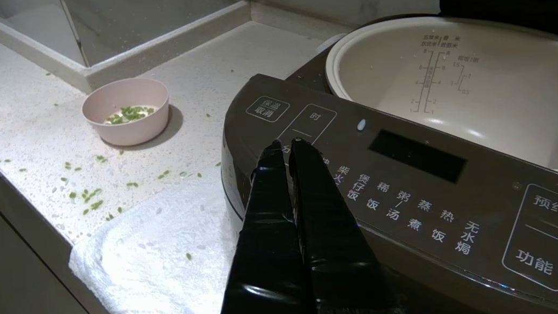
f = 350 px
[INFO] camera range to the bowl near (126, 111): 52.6 cm
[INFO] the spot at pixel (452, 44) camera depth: 37.6 cm
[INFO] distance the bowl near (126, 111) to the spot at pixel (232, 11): 36.8 cm
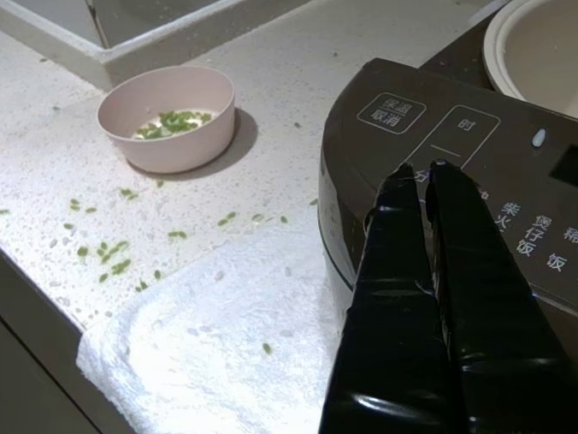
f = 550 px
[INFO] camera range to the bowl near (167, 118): 56.3 cm
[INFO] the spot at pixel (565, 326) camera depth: 12.9 cm
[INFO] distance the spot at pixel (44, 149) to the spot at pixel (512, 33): 44.8 cm
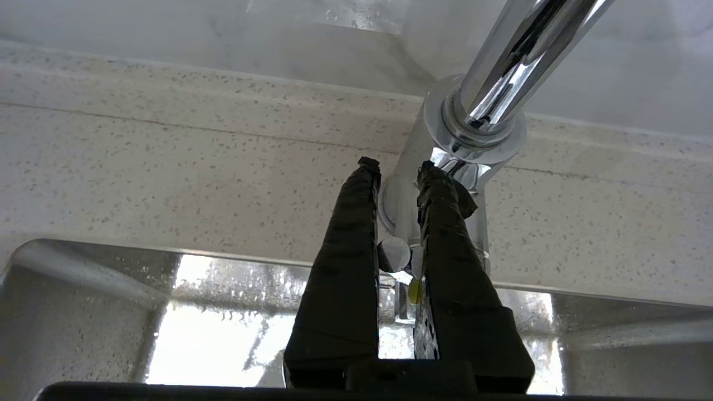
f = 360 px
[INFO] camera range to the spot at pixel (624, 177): 25.4 cm
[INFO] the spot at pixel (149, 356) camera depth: 36.7 cm
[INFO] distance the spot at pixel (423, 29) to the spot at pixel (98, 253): 24.5 cm
